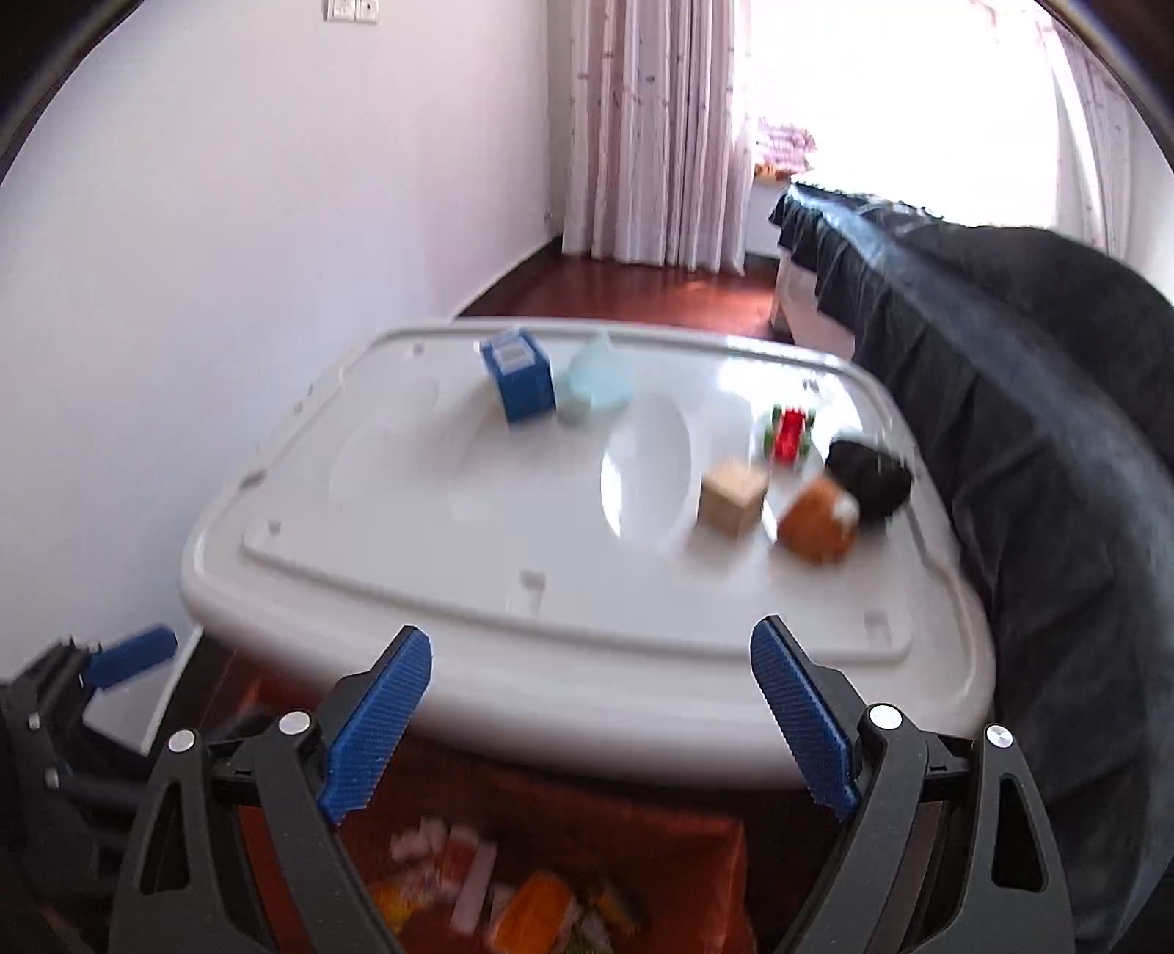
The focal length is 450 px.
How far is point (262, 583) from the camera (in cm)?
26.5
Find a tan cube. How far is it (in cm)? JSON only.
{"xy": [733, 499], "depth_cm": 28.1}
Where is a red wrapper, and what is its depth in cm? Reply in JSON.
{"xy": [787, 433], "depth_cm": 35.4}
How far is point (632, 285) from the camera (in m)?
1.593
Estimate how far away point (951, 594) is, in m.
0.252
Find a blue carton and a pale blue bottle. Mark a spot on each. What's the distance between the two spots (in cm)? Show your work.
Blue carton: pixel (518, 376), depth ≈ 35.7 cm
Pale blue bottle: pixel (595, 381), depth ≈ 37.8 cm
Gap in the image plane ≈ 6.3 cm
Depth gap = 37.8 - 35.7 = 2.1 cm
Straight-line distance = √(gap in the image plane² + depth gap²) = √(6.3² + 2.1²) = 6.6 cm
